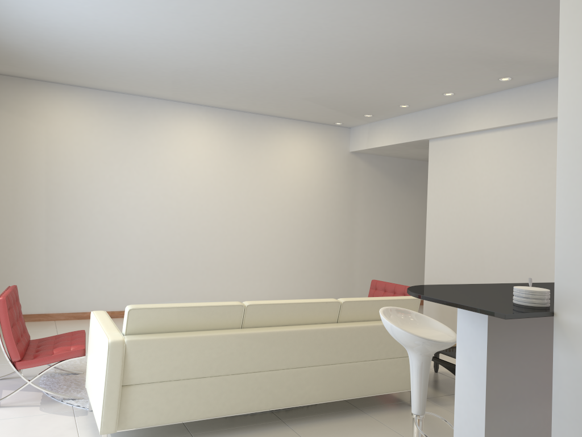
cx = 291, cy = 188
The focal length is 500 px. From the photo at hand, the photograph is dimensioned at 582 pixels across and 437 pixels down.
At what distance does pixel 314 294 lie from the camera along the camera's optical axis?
856cm

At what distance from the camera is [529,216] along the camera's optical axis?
18.9 feet

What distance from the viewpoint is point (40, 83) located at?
6735 mm

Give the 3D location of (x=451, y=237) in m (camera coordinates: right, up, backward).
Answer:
(2.17, -0.66, -6.79)

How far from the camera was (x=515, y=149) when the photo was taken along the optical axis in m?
5.99

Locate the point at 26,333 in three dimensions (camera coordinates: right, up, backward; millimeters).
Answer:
(-2248, -1230, -4275)

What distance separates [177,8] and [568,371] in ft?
12.1

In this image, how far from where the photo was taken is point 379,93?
650 centimetres

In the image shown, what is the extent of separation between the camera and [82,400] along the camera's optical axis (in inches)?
156

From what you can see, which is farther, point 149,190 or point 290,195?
point 290,195

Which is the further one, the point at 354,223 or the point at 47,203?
the point at 354,223

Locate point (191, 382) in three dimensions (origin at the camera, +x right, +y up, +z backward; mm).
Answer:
(-648, -1259, -3271)

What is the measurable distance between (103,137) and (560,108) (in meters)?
6.32

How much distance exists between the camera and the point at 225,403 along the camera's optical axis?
11.2 ft

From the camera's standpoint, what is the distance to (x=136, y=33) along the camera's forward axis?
478cm

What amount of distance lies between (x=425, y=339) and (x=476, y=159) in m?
4.36

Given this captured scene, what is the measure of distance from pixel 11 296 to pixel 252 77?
11.5 ft

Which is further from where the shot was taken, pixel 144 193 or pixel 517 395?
pixel 144 193

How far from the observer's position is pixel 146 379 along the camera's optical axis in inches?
123

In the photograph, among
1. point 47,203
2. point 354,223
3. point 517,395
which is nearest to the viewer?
point 517,395

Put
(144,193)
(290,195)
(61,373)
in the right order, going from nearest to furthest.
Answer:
(61,373), (144,193), (290,195)

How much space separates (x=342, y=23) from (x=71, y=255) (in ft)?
16.0

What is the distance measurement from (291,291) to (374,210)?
7.14 feet
